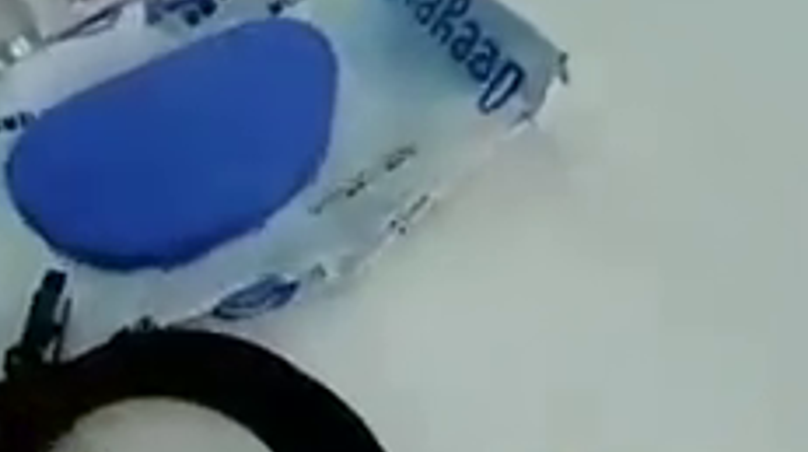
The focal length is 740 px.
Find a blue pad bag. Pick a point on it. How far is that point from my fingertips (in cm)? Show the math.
Where the fingertips would meet: pixel (364, 441), depth ≈ 12.8 cm
Blue pad bag: pixel (183, 148), depth ≈ 21.6 cm
Forward = object depth - fingertip depth = 21.6 - 12.8 = 8.8 cm
Right of the fingertips ≈ -4.6 cm
Down from the fingertips ≈ -5.2 cm
Total distance = sqrt(forward^2 + right^2 + down^2) = sqrt(8.8^2 + (-4.6)^2 + (-5.2)^2) = 11.2 cm
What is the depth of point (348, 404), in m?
0.167
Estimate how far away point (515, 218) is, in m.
0.195
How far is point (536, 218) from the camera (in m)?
0.193
